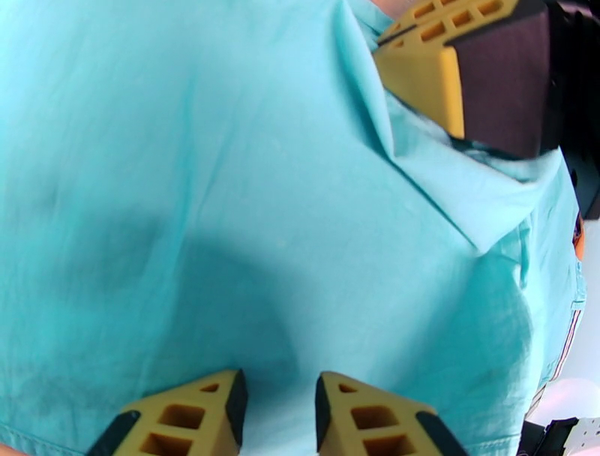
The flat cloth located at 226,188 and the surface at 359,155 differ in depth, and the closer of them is the flat cloth located at 226,188.
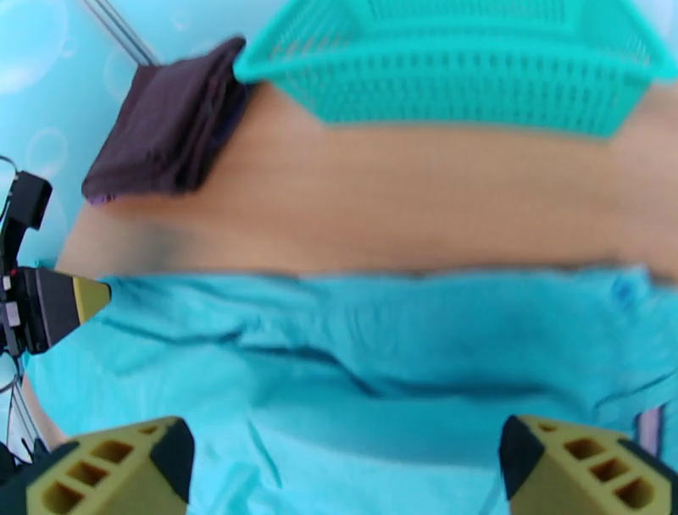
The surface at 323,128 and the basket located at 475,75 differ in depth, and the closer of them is the basket located at 475,75.
